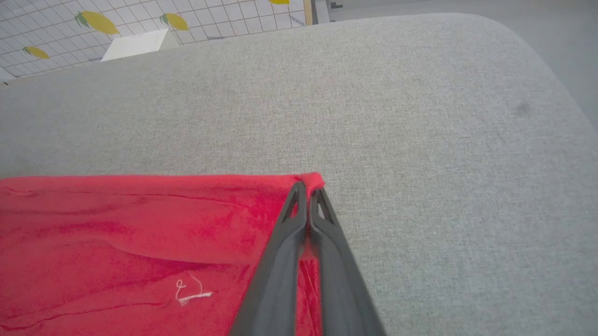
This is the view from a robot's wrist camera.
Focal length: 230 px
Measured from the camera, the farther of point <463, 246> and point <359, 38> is point <359, 38>.
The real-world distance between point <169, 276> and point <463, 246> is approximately 20.9 cm.
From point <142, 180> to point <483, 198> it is 27.0 cm.
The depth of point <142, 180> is 18.7 cm.
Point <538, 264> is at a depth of 15.3 cm.
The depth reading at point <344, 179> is 18.9 cm.
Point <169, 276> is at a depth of 16.3 cm.
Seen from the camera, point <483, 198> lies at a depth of 17.5 cm.
